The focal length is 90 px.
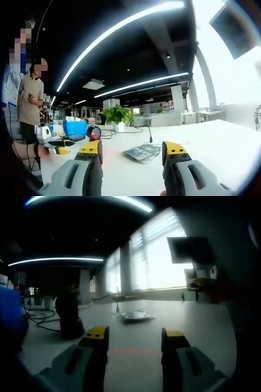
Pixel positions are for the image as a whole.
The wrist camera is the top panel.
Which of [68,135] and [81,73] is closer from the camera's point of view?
[68,135]

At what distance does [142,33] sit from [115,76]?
2.370 metres

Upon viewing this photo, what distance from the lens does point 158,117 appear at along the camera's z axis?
1.173m

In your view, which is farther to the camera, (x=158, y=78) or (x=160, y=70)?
(x=158, y=78)

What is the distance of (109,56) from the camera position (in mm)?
2398

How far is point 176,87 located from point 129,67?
345.8 centimetres

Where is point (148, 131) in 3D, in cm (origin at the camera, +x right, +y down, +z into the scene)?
(12.6, 31.8, 84.2)

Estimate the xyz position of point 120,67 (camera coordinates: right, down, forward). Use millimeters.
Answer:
(-573, -1241, 3092)

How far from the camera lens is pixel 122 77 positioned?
3807 mm

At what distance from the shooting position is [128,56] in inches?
98.89

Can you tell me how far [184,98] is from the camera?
553.2 centimetres

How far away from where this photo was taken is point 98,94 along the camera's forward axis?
17.215 feet

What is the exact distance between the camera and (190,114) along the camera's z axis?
2.383 m

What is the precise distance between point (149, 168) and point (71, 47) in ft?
9.727

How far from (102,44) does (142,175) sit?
8.574ft

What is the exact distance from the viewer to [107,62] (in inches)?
104.58

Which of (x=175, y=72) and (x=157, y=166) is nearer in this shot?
(x=157, y=166)
